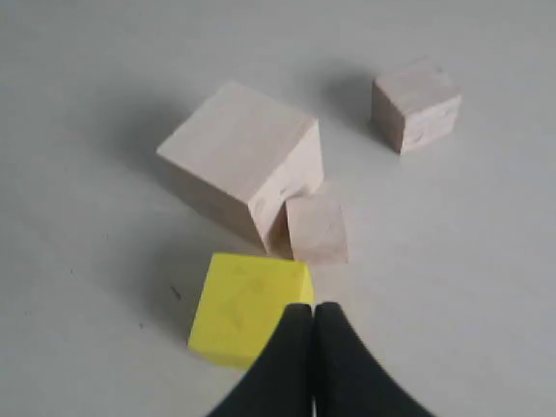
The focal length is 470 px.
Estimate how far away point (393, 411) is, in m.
0.072
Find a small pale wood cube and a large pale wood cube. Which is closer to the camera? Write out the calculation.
Small pale wood cube: at (415, 98), depth ≈ 36.5 cm
Large pale wood cube: at (245, 152), depth ≈ 31.3 cm
Depths: 31.3 < 36.5
Answer: large pale wood cube
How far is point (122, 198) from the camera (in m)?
0.399
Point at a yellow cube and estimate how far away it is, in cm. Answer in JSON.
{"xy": [247, 291], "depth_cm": 28.4}
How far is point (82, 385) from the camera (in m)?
0.325
